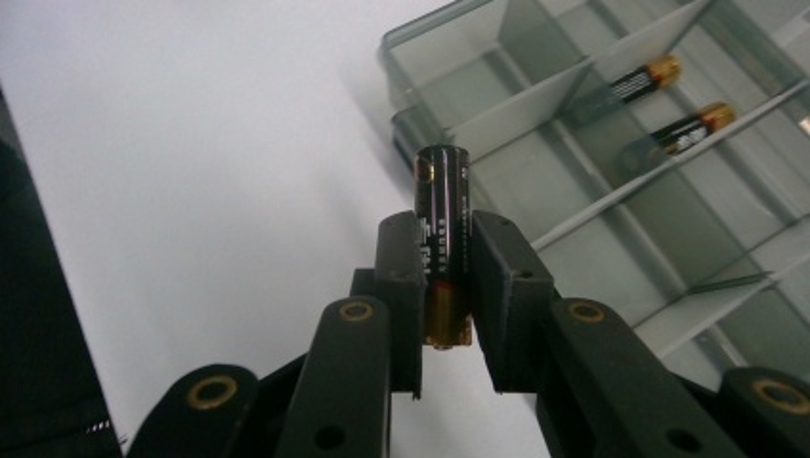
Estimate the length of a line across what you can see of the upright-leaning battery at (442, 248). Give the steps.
True span ~ 4.9 cm
Endpoints: (441, 145), (444, 348)
Span in the image = sqrt((444 - 441)**2 + (348 - 145)**2) = 203 px
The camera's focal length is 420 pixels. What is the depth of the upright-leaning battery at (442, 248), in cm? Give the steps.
Depth = focal length * true span / span in the image = 420 * 4.9 / 203 = 10.1 cm
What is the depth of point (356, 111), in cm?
20.0
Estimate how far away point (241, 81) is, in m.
0.205
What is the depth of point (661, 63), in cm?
18.8
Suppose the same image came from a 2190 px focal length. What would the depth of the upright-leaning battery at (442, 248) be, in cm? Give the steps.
Depth = focal length * true span / span in the image = 2190 * 4.9 / 203 = 52.9 cm
